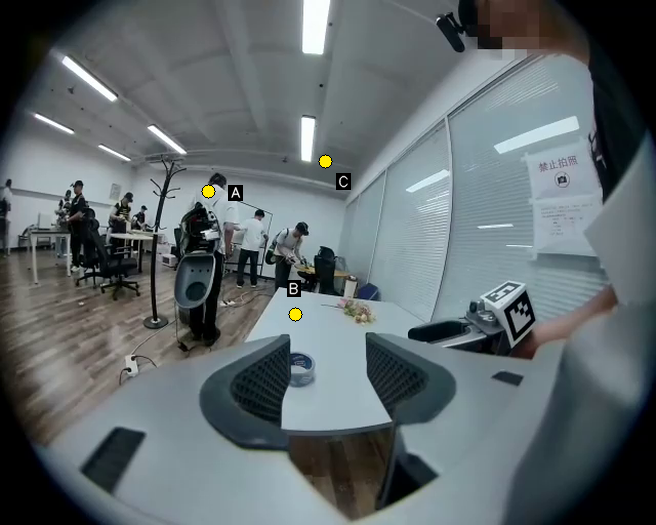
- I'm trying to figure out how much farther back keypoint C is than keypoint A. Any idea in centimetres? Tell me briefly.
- Something like 204 centimetres.
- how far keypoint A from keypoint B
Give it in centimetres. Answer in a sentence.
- I get 134 centimetres.
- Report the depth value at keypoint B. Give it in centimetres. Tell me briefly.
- About 75 centimetres from the camera.
